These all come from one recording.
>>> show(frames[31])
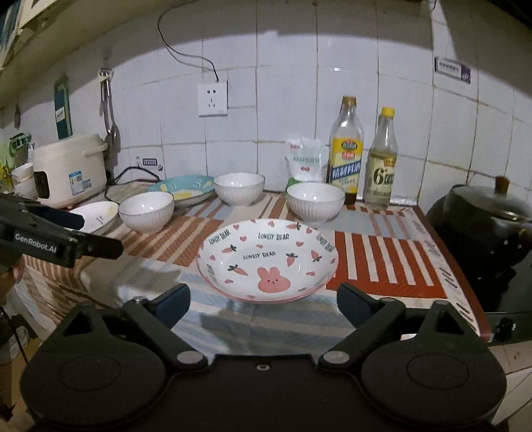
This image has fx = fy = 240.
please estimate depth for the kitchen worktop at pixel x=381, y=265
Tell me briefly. I'd say 36.4 cm.
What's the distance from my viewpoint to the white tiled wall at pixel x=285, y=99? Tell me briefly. Depth: 55.1 cm.
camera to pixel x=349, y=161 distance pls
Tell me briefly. I'd say 52.8 cm.
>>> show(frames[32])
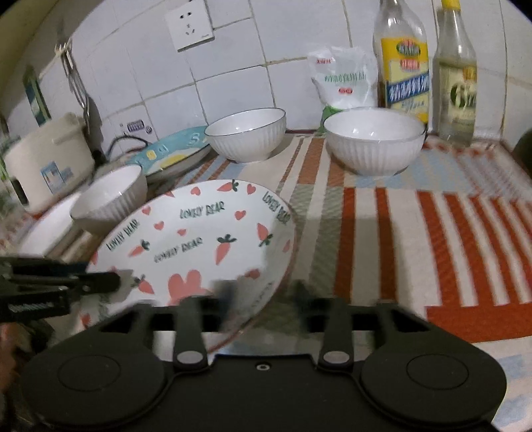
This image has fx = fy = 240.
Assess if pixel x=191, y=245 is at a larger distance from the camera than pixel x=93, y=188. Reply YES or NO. NO
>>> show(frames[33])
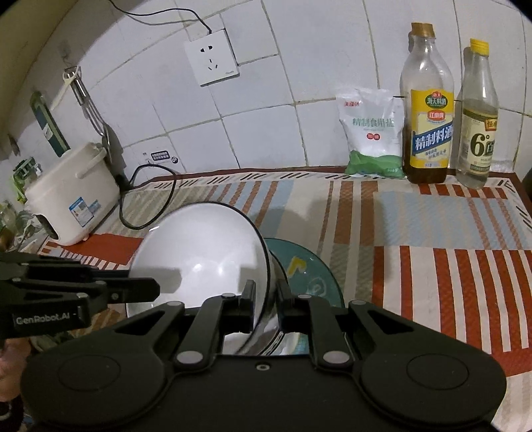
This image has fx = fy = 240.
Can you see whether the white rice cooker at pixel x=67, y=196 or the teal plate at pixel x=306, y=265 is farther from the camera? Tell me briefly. I'd go with the white rice cooker.
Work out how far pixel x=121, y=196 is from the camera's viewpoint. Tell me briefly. 64.6 cm.
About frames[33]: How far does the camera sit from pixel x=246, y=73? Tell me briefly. About 36.8 cm from the camera.
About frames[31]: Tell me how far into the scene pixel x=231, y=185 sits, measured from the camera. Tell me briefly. Depth: 59.1 cm.
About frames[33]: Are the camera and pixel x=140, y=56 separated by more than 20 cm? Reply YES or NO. YES
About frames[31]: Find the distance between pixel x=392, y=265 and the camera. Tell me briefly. Depth: 36.2 cm.
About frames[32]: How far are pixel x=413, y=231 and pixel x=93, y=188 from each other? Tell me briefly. My estimate is 40.7 cm.
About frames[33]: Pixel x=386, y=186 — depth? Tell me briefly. About 36.4 cm from the camera.
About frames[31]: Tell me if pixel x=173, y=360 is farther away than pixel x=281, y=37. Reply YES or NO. NO
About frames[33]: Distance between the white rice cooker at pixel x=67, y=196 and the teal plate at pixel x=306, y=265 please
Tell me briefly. My estimate is 57.2 cm.
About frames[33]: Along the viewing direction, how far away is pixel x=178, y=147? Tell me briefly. 53.6 cm from the camera.
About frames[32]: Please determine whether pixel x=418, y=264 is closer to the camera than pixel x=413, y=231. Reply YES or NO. YES
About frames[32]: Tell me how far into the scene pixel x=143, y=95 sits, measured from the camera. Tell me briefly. 45.7 cm, roughly.
